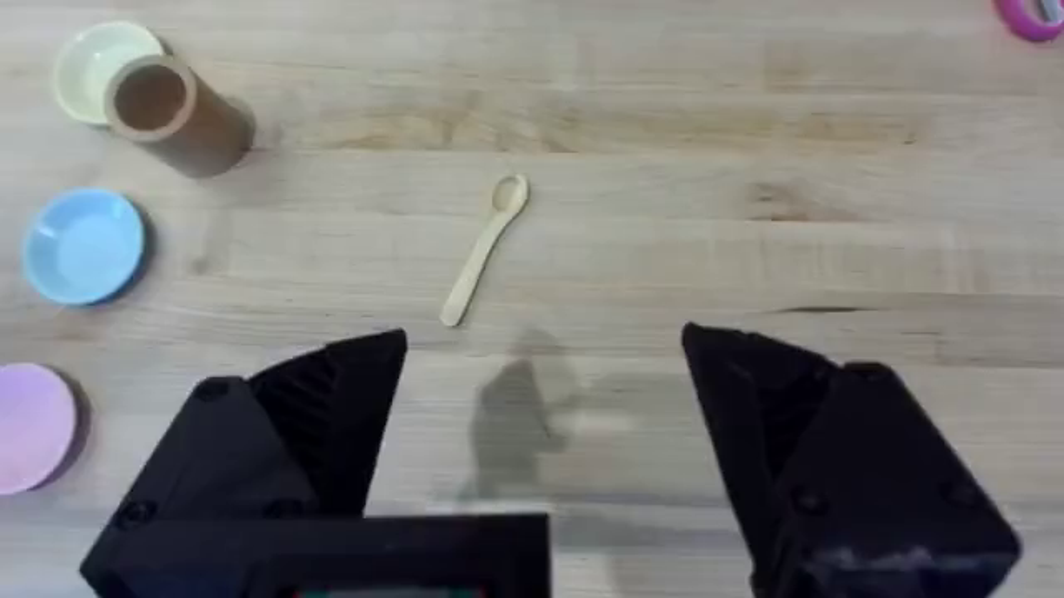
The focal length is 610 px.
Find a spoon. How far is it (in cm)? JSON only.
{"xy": [484, 249], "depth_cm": 39.4}
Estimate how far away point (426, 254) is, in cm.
39.9
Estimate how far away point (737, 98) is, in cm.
41.3
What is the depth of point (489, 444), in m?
0.373
